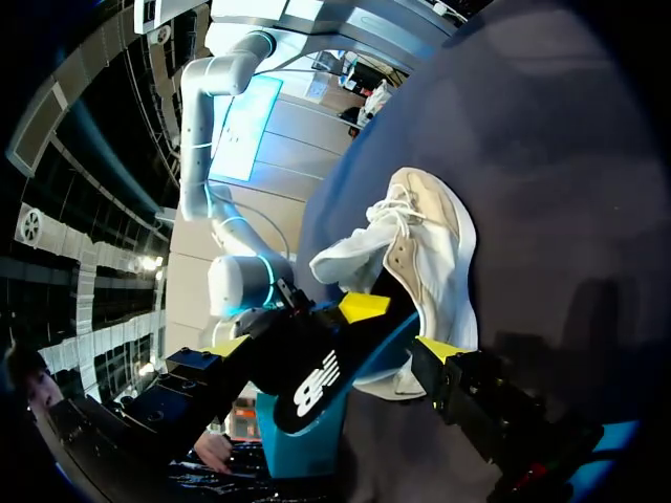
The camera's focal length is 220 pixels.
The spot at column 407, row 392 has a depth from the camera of 15.7 centimeters.
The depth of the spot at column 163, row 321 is 507.7 centimeters.
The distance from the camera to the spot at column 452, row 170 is 25.7 centimeters.
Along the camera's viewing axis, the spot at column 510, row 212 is 17.0 centimeters out.
